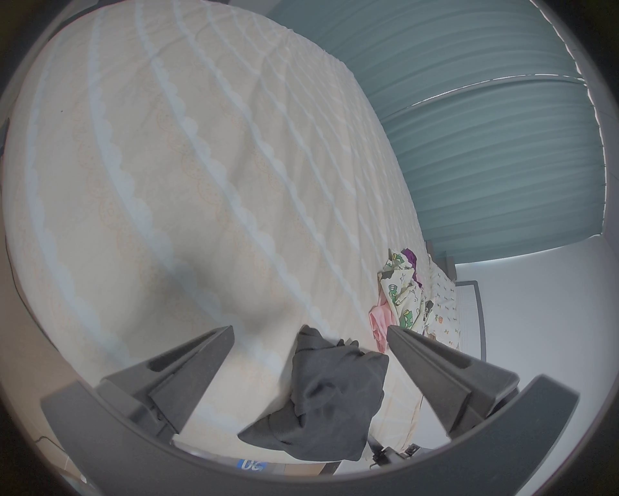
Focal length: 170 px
**Question:** Now find how far the spot at (312, 229) is from the spot at (324, 125). Give it in inches.
**Answer:** 9.5 in.

**Question:** Now find how far the spot at (369, 341) is from the spot at (295, 178). Give it in inches.
**Answer:** 13.2 in.

**Question:** Now find how far the spot at (417, 229) is from the spot at (394, 205). Give it in inches.
**Answer:** 23.6 in.

**Question:** Find the distance between the spot at (394, 205) and the camera. Give it in inches.
**Answer:** 23.6 in.

**Question:** How far away does the spot at (168, 336) sit from the point where this was shot? Give it in inches.
**Answer:** 3.7 in.

**Question:** Find the depth of the spot at (312, 229). Give it in inches.
**Answer:** 8.8 in.

**Question:** Distance of the spot at (417, 229) from camera < 66 in? Reply YES or NO.
**Answer:** YES.

